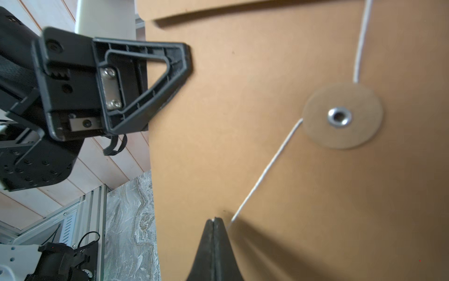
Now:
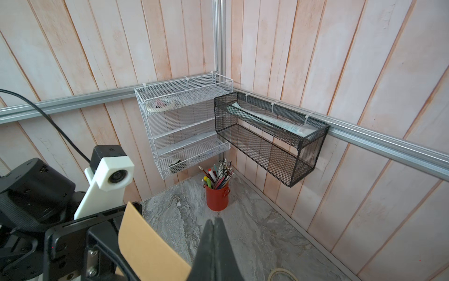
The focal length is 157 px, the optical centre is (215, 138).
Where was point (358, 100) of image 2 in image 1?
out of view
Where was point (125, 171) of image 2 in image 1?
moved
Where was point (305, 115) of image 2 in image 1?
out of view
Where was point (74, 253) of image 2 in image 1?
moved
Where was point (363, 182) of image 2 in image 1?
out of view
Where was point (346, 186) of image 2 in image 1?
out of view
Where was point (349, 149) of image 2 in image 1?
out of view
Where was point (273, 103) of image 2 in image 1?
out of view
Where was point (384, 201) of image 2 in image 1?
out of view
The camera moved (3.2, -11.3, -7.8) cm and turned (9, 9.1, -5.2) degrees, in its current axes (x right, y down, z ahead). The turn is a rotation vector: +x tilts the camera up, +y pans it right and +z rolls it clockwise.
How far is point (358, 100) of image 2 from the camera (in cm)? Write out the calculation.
In image 1: out of view, so can't triangulate
Depth by eye ~ 35.8 cm
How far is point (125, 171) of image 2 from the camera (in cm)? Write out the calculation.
In image 1: it moved, so can't triangulate
Depth by eye ~ 18.5 cm
